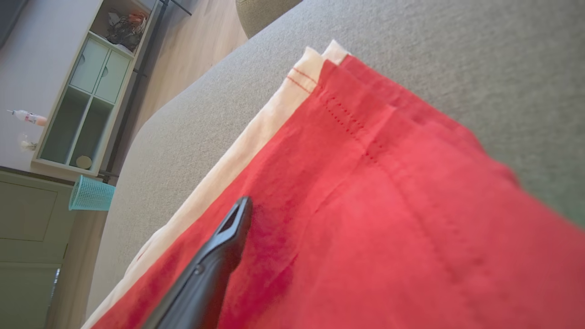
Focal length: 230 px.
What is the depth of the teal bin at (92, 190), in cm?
158.8
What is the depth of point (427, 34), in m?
0.103
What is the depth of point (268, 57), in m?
0.196
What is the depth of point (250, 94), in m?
0.192
